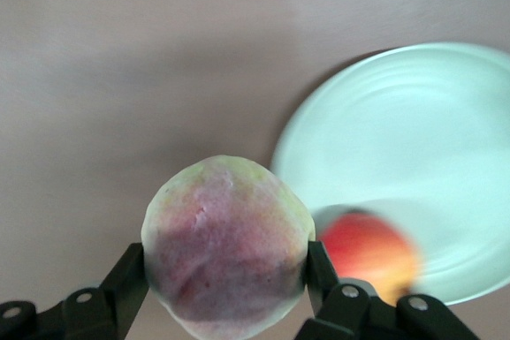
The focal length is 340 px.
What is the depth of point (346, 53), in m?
0.267
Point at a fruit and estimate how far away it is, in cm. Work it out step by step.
Pixel: (226, 231)
Edge pixels: (168, 182), (286, 313)
Size in the image = √((286 − 168)² + (313 − 182)²) = 176 px
True size ≈ 7.1 cm
Distance from the camera = focal length × true size / size in the image = 340 × 7.1 / 176 = 13.7 cm
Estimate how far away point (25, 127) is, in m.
0.321
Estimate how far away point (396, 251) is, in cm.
24.7
